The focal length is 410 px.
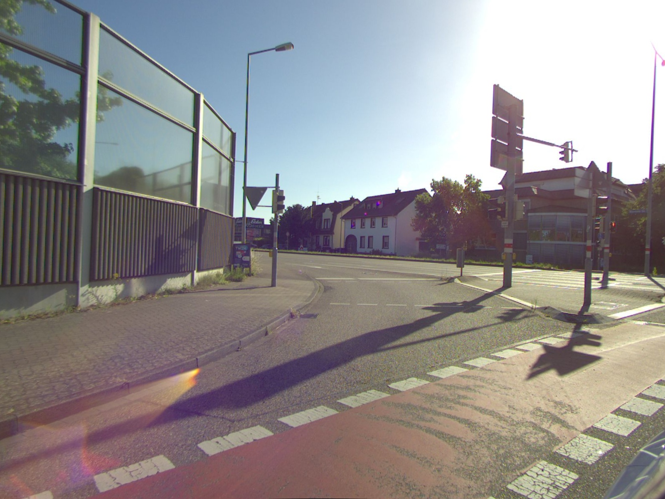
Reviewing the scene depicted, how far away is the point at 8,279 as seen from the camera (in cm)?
643

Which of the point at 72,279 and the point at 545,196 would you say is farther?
the point at 545,196

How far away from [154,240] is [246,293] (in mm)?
2577

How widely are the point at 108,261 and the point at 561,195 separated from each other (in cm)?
5619

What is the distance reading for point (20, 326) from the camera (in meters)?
5.95

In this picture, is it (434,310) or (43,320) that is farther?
(434,310)

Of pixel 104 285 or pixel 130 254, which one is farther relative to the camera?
pixel 130 254

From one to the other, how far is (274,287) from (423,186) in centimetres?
5442

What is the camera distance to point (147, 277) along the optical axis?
31.2 ft

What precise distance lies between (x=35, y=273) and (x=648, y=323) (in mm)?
11112

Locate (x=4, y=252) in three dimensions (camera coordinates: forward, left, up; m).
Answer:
(6.41, 5.20, -0.04)

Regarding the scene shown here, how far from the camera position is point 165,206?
388 inches

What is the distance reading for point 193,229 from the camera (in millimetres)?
11216

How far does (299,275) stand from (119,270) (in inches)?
337

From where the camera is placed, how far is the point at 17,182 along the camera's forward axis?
6511 millimetres

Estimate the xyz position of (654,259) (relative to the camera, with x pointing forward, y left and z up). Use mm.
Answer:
(47085, -35935, -1059)

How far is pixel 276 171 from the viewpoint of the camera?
12.9 metres

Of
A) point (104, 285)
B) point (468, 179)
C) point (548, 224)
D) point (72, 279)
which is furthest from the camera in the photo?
point (468, 179)

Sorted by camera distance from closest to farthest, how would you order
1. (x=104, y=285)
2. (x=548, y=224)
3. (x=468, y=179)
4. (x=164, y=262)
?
1. (x=104, y=285)
2. (x=164, y=262)
3. (x=548, y=224)
4. (x=468, y=179)

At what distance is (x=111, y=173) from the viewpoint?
8.32 m

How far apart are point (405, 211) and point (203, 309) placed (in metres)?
55.3

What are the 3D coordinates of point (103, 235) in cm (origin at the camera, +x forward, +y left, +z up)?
(793, 447, 26)

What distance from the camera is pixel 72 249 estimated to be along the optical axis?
730 centimetres
